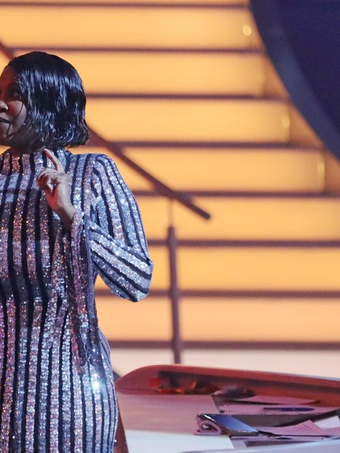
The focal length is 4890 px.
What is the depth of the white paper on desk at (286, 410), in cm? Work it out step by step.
Opposite edges: (218, 407), (339, 407)
Physical size ≈ 30.7 cm
Size in pixels = 339 - 218 = 121 px
Distance = focal length * physical size / size in pixels = 4890 * 30.7 / 121 = 1240.7 cm
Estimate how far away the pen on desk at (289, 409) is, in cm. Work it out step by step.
Opposite edges: (263, 409), (315, 409)
Physical size ≈ 13.0 cm
Size in pixels = 315 - 263 = 52 px
Distance = focal length * physical size / size in pixels = 4890 * 13.0 / 52 = 1222.5 cm
